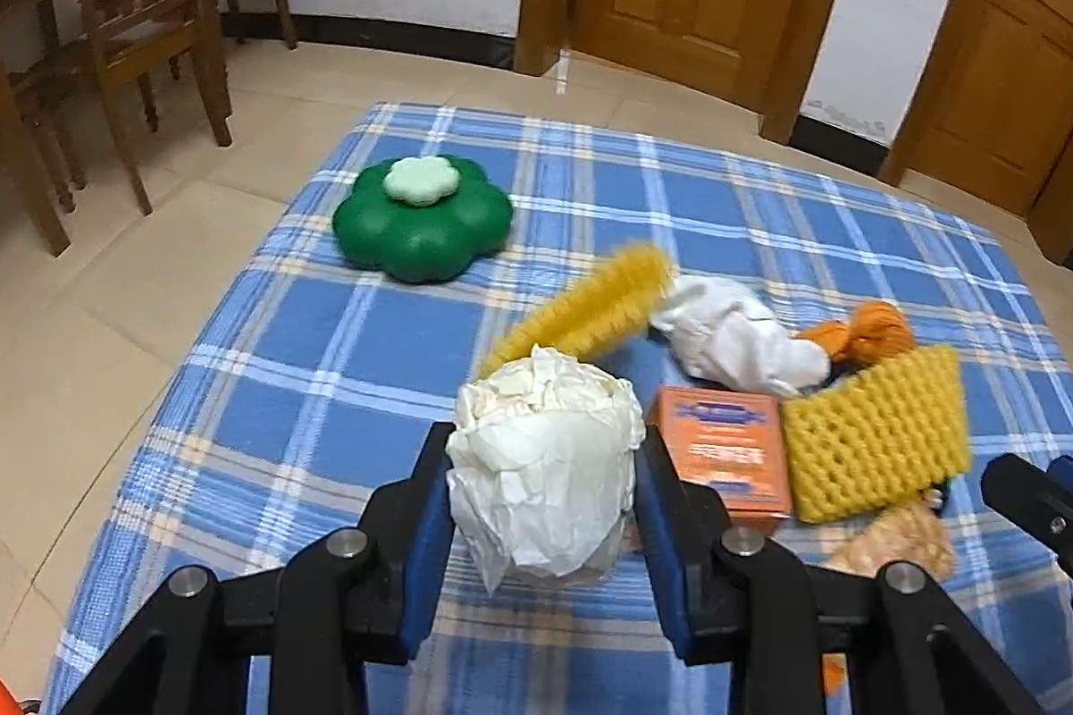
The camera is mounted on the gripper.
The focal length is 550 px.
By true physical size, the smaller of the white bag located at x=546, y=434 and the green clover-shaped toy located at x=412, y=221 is the white bag.
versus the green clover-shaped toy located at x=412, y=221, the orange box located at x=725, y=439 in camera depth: closer
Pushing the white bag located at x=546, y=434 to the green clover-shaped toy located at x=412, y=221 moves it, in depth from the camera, farther
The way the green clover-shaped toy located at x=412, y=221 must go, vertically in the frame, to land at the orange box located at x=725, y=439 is down.
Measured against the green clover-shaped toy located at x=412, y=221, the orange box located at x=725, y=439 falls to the right in the image.
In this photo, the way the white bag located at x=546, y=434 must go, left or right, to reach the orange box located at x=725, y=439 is right.
